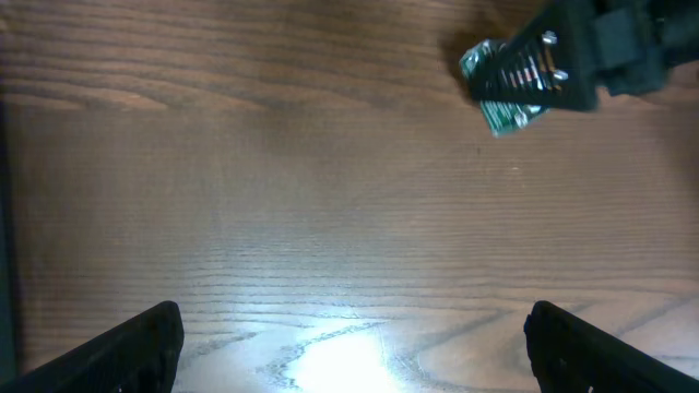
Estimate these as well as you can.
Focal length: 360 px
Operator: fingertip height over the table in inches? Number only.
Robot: 7.9
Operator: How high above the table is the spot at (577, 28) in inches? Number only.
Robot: 5.3
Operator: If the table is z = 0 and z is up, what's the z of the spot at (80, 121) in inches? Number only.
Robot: 0.0
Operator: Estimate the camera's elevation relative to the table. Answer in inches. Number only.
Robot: 11.6
